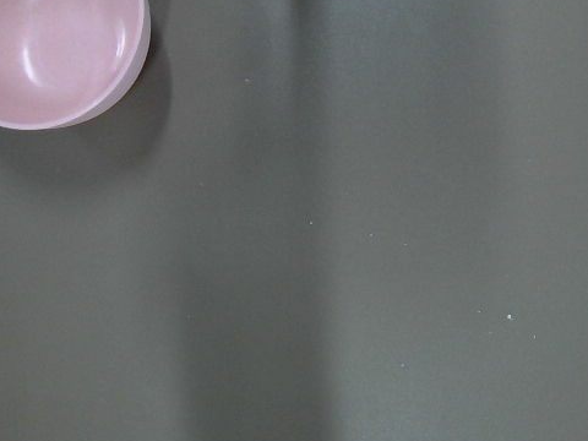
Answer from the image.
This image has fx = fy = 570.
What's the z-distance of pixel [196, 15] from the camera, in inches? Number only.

14.9

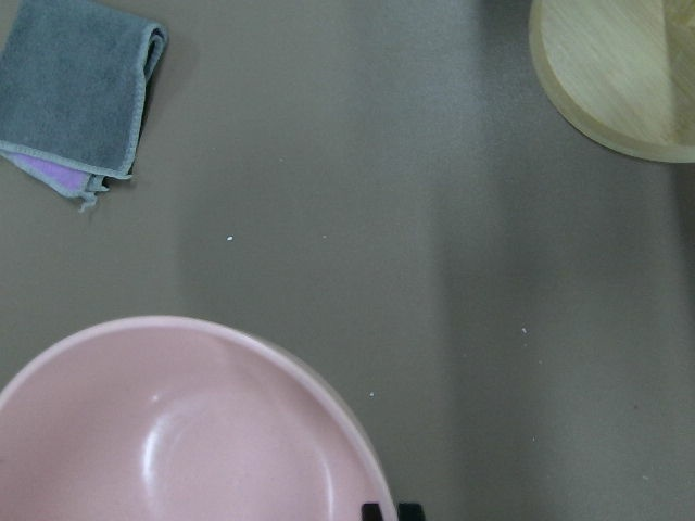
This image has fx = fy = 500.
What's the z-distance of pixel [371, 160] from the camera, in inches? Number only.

11.8

